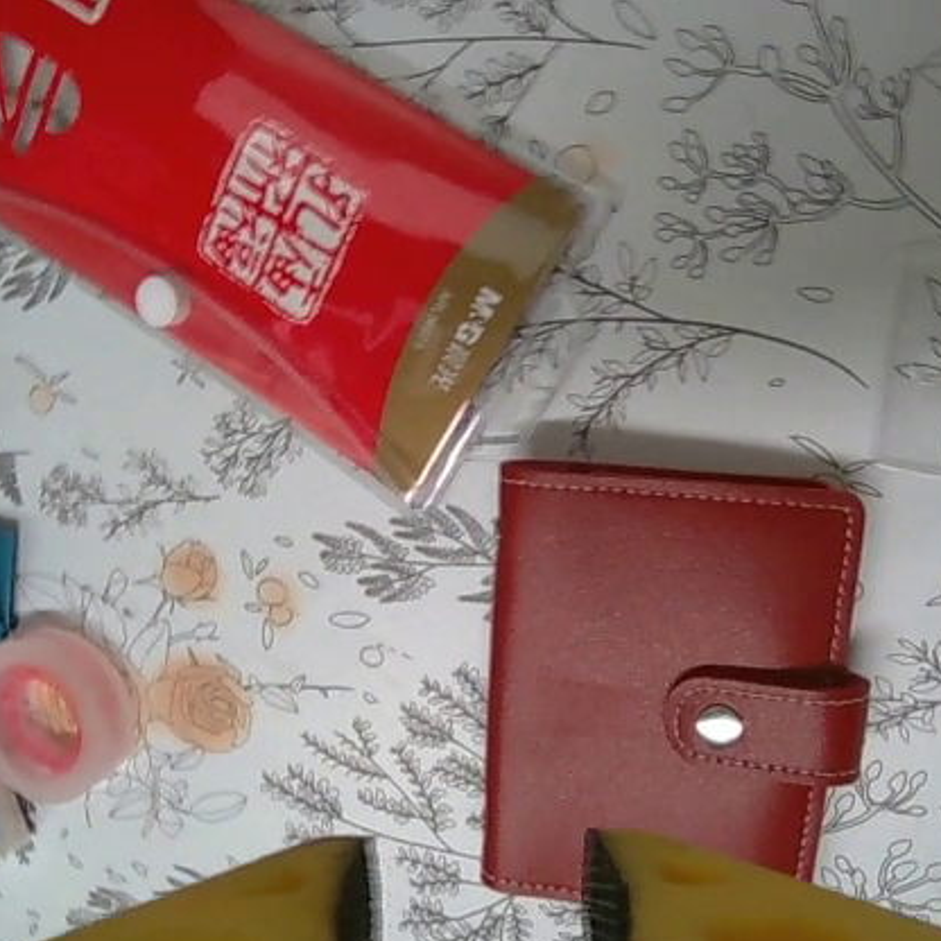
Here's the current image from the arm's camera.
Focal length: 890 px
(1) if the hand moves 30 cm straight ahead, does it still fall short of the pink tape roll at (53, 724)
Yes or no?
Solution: No
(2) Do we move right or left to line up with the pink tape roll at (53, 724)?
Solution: Left
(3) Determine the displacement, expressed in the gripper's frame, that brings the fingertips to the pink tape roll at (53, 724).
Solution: 12.7 cm left / 9.3 cm down / 15.0 cm forward
